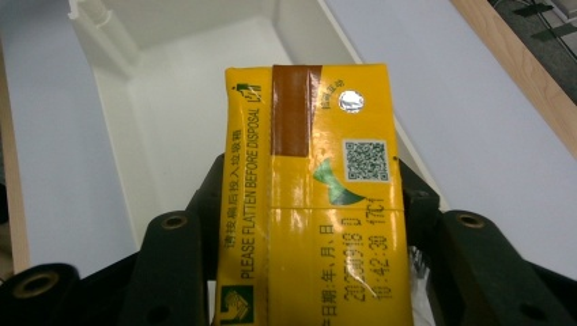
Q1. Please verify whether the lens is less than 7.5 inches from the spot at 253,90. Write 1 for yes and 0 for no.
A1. 1

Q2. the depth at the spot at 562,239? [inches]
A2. approximately 10.3 inches

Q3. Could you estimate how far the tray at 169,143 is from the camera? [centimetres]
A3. approximately 28.4 centimetres

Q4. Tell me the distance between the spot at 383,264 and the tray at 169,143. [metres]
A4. approximately 0.258 metres

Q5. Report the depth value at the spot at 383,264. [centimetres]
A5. approximately 6.8 centimetres

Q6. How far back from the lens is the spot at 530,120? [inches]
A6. approximately 12.0 inches

